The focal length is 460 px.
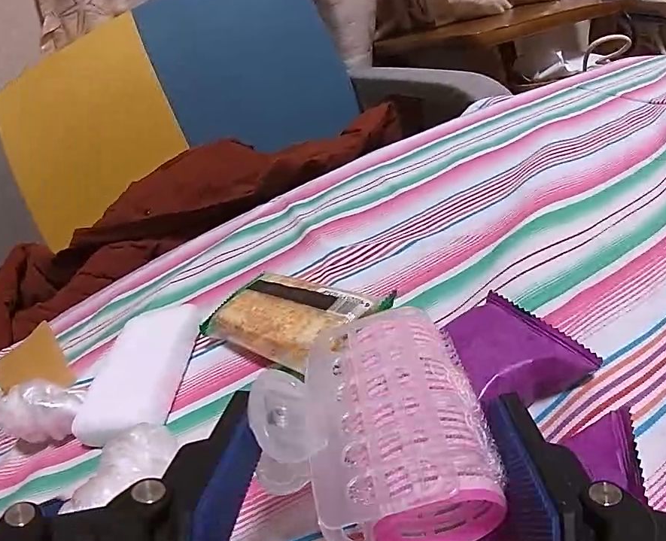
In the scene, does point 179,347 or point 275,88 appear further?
point 275,88

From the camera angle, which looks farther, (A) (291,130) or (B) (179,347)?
(A) (291,130)

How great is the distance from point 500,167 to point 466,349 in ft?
0.688

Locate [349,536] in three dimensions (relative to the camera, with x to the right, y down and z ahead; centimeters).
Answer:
(0.3, 6.1, 9.4)

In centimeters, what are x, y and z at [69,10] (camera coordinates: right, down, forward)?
(-68.2, -65.5, 90.0)

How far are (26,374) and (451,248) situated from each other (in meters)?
0.288

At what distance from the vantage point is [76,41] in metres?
0.819

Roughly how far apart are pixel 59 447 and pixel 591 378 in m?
0.282

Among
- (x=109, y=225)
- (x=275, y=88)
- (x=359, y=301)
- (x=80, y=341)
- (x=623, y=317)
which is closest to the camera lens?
(x=623, y=317)

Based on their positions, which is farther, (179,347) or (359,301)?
(179,347)

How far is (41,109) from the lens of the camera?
2.659ft

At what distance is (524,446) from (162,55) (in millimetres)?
991

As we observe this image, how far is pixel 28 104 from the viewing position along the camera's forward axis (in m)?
0.803

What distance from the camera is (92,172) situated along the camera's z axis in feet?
2.813

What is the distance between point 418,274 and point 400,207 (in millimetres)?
87

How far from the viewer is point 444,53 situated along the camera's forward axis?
3.034 feet

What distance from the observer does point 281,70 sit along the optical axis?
91.8 cm

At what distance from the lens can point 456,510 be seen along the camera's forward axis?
88 millimetres

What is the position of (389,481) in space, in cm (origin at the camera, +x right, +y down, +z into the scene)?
(1.1, 4.4, 8.9)

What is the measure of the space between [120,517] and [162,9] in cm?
104.2

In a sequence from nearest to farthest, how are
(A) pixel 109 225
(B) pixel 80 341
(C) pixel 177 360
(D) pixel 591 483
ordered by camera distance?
1. (D) pixel 591 483
2. (C) pixel 177 360
3. (B) pixel 80 341
4. (A) pixel 109 225

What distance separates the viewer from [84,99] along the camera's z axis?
82.7cm

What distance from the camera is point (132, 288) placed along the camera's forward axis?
0.382m
